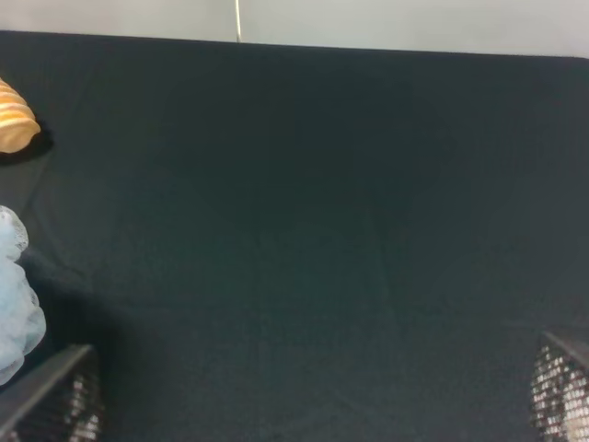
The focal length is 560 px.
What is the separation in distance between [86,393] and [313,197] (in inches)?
14.76

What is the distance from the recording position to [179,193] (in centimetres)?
47.4

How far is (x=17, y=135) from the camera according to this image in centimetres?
47.4

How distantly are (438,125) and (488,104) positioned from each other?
6.8 cm

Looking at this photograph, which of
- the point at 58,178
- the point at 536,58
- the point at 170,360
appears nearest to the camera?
the point at 170,360

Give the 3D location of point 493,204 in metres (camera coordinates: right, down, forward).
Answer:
(0.172, -0.015, 0.491)

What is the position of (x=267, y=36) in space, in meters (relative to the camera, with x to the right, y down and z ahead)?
(-0.032, -0.202, 0.615)

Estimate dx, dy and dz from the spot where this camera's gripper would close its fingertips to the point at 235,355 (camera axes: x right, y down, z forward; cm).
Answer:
(-4.5, 6.2, 26.6)

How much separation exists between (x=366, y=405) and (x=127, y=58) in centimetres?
42.7

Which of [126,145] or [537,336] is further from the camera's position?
[126,145]

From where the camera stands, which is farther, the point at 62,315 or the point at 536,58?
the point at 536,58

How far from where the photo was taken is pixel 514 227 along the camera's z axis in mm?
477

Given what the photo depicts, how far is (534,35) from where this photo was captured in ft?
2.036

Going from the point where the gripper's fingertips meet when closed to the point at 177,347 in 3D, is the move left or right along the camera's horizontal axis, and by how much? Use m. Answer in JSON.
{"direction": "left", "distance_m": 0.084}

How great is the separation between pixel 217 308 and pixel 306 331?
0.066 metres

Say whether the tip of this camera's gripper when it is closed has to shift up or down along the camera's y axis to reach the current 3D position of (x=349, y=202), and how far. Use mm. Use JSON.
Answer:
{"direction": "up", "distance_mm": 47}

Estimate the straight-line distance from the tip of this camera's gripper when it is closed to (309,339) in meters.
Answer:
0.282

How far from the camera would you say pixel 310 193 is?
1.590 feet

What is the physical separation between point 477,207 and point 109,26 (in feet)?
1.387

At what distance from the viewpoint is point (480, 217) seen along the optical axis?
48.1 centimetres

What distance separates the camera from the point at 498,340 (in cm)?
40.8

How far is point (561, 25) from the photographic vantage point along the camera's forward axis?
2.011 ft

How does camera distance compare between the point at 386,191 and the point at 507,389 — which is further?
the point at 386,191

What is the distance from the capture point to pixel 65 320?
394 millimetres

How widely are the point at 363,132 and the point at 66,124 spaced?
27.6 centimetres

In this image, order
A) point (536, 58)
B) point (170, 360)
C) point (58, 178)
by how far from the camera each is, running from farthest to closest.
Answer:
1. point (536, 58)
2. point (58, 178)
3. point (170, 360)

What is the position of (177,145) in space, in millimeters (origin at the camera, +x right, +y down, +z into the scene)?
(-109, -70, 512)
